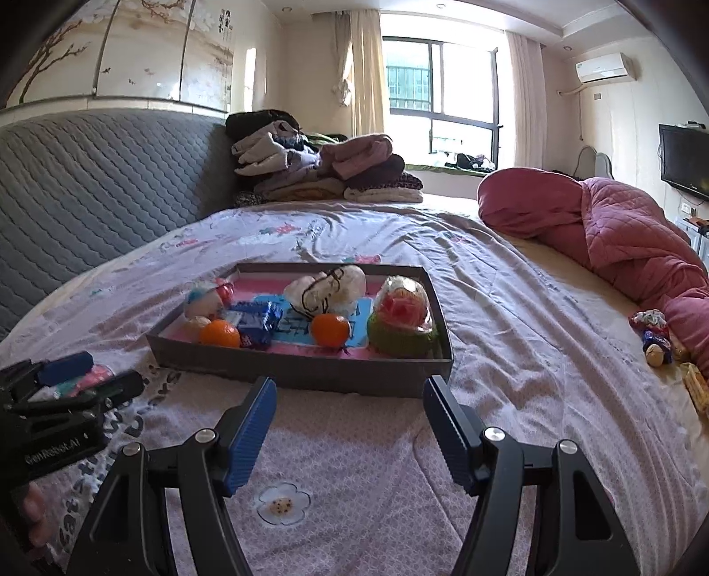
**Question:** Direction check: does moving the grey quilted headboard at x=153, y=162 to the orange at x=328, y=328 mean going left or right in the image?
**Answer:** right

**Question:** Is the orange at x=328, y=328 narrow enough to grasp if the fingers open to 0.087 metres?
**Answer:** yep

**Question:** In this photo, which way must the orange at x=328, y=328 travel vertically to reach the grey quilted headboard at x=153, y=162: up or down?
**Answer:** up

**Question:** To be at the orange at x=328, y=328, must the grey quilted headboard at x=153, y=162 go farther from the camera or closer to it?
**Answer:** closer

